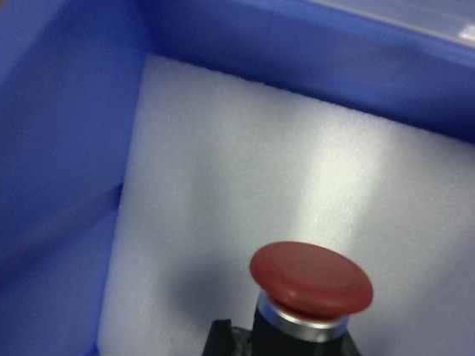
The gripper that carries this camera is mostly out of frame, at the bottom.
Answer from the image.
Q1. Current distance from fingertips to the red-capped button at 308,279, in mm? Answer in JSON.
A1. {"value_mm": 47}

